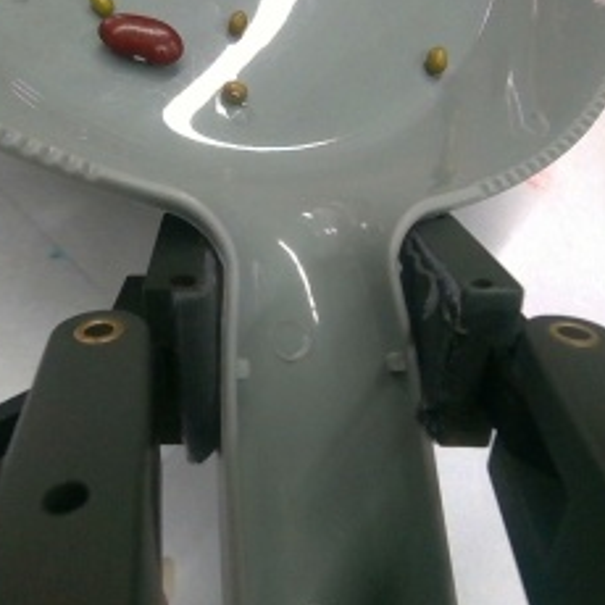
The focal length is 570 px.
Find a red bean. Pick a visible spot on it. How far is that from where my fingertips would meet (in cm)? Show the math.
Where the fingertips would meet: at (291, 275), depth ≈ 10.8 cm
Red bean: at (140, 38), depth ≈ 10.3 cm
Ahead = object depth - fingertip depth = 10.3 - 10.8 = -0.5 cm
Right of the fingertips ≈ -2.7 cm
Down from the fingertips ≈ -4.3 cm
Total distance = sqrt(ahead^2 + right^2 + down^2) = sqrt((-0.5)^2 + (-2.7)^2 + (-4.3)^2) = 5.1 cm
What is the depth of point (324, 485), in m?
0.078
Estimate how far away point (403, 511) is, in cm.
7.6
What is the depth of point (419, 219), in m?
0.090
